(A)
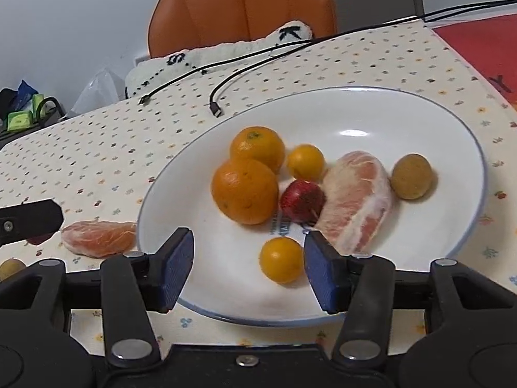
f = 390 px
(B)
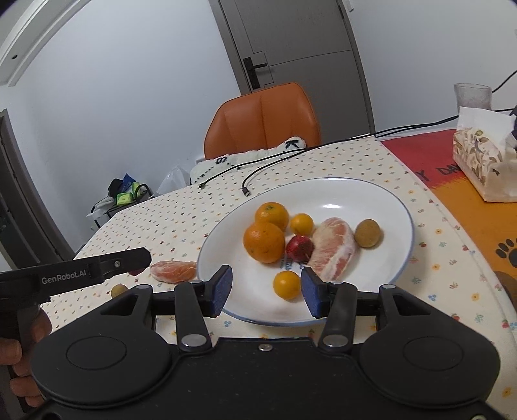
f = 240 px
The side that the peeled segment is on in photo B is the left.
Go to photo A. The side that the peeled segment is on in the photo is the left.
